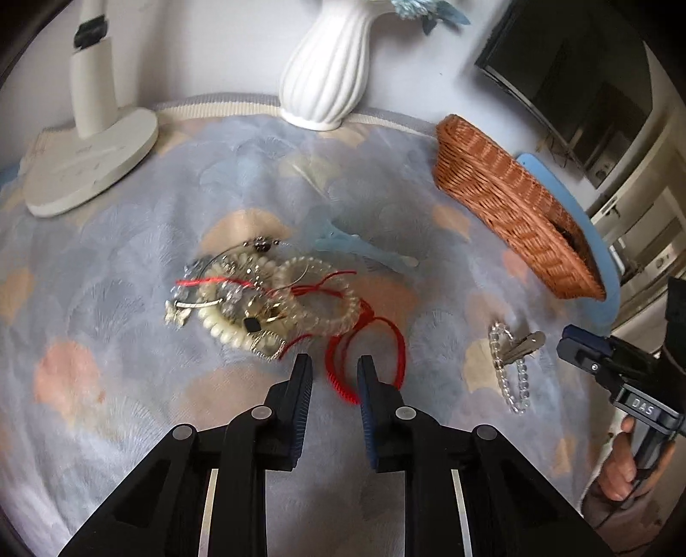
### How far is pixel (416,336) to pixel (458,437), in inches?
Around 3.7 in.

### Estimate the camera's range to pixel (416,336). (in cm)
Around 15.7 cm.

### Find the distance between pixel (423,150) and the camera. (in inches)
Around 12.0 in.

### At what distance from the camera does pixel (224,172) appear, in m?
Around 0.178 m.

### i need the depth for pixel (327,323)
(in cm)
Around 13.2 cm.

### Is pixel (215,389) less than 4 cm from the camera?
No.

